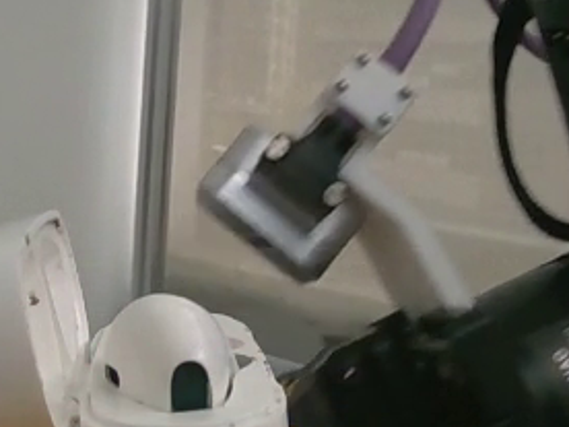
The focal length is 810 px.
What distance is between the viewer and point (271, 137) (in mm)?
218

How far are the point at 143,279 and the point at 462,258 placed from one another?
38.5 cm

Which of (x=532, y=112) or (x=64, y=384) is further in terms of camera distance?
(x=532, y=112)

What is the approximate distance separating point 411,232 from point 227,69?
81.8cm

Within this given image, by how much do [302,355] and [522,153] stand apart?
0.35 metres

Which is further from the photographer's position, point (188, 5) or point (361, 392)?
point (188, 5)

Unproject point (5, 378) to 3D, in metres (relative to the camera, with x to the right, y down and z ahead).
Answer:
(-0.026, 0.015, 0.074)

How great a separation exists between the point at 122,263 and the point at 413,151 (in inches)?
15.33

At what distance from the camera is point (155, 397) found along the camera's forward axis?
0.07 metres

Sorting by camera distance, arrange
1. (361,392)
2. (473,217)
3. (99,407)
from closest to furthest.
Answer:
(99,407) → (361,392) → (473,217)

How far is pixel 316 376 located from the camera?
20.4 cm

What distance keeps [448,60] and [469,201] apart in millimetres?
148

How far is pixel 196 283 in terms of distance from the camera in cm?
107.0

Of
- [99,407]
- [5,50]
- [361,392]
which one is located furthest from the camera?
[5,50]

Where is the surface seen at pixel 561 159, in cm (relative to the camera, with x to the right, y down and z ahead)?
(26.8, -5.3, 83.3)

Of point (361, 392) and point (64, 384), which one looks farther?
point (361, 392)

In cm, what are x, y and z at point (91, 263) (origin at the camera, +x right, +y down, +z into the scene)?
(-23.7, 6.1, 98.0)

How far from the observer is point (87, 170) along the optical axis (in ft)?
3.11

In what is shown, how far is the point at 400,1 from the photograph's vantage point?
0.89m

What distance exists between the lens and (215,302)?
3.477 ft

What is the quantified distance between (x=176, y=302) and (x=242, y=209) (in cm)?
13.7

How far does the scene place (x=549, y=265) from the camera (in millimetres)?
238

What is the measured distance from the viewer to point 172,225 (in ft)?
3.52
